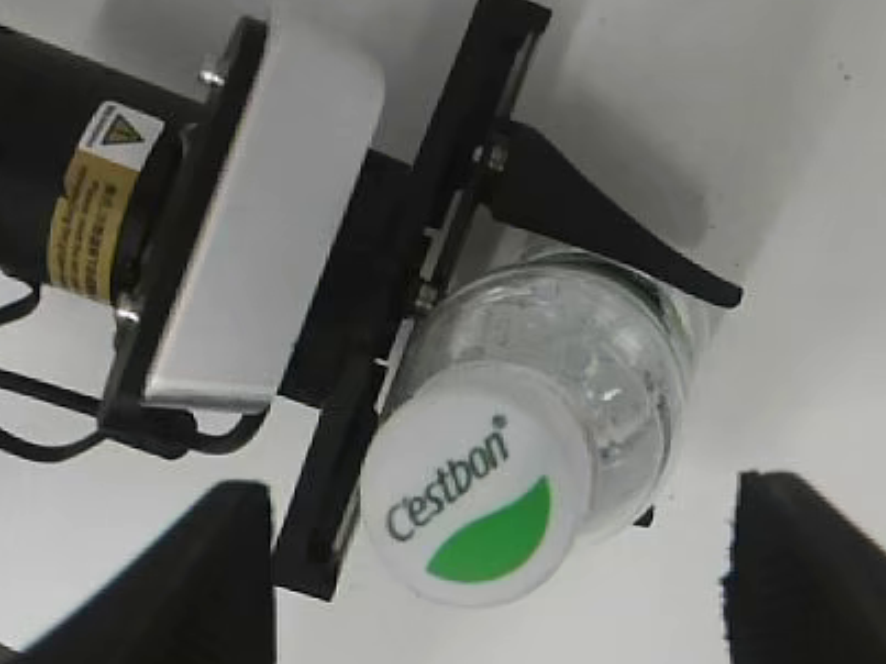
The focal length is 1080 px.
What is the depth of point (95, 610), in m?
0.09
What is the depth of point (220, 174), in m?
0.18
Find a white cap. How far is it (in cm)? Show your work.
Location: (478, 473)
Edge pixels: (475, 366), (475, 603)
Span in pixels = 603 − 366 = 237 px
Actual span ≈ 3.2 cm
Depth = focal length × actual span ÷ span in pixels = 1080 × 3.2 ÷ 237 = 14.6 cm
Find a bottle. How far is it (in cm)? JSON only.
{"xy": [537, 401], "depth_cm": 14.8}
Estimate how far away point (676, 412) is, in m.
0.21
